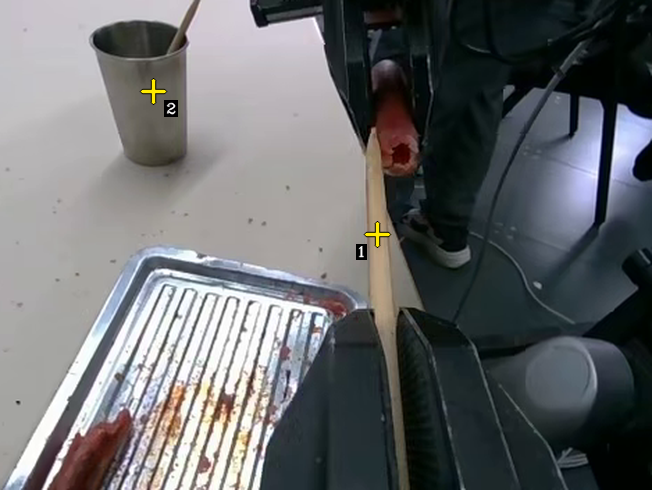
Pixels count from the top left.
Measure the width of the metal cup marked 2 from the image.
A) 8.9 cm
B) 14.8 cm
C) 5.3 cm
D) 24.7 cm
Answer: C)
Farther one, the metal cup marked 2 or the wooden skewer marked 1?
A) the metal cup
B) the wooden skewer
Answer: A)
